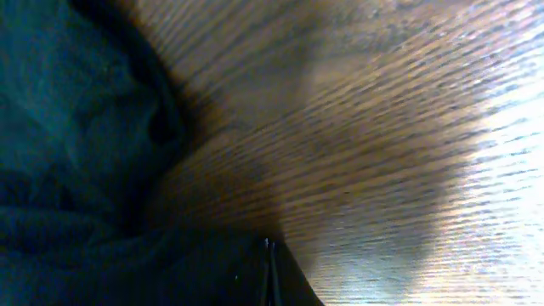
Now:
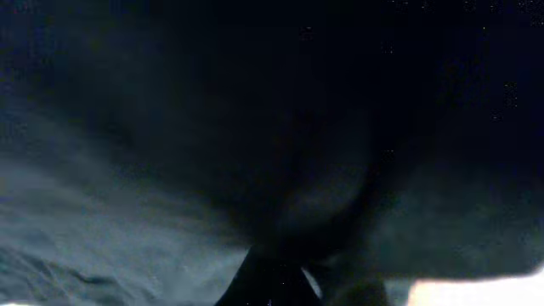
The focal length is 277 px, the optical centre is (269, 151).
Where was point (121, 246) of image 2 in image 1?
out of view
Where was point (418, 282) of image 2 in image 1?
out of view
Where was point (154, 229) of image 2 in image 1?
out of view
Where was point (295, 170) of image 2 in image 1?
out of view
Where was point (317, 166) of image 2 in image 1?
out of view
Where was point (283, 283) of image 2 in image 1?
on the gripper
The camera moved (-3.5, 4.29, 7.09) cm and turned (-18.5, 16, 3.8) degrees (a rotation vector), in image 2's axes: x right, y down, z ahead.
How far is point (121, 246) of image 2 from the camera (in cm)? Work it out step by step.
Same point in image 1: out of view, so can't triangulate
Depth by eye ≈ 12.9 cm
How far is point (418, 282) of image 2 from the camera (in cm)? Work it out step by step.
Same point in image 1: out of view, so can't triangulate
Depth by eye ≈ 9.6 cm
